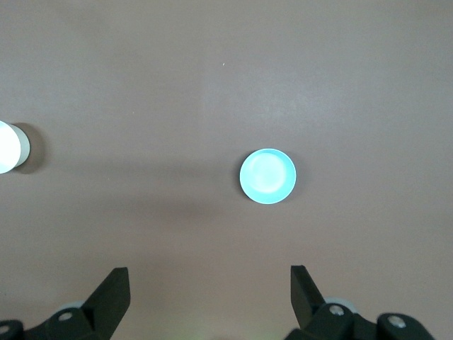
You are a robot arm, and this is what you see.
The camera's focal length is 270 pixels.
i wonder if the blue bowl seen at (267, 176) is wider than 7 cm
yes
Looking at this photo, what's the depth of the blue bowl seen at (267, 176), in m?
about 0.627 m
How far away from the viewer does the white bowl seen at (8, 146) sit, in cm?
about 58.0 cm
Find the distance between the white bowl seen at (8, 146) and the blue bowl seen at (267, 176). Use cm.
about 56.5 cm
